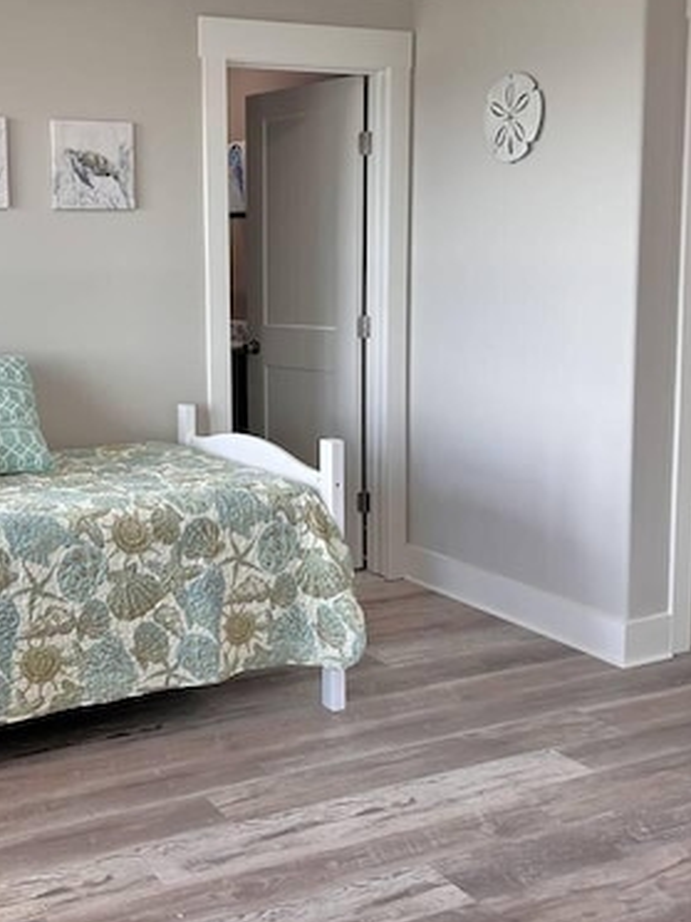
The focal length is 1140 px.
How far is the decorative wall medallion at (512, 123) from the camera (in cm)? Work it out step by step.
Edges: (515, 72), (515, 164)
Real span: about 32.3 cm
Span in pixels = 164 - 72 = 92 px
Depth = focal length * real span / span in pixels = 1140 * 32.3 / 92 = 400.2 cm
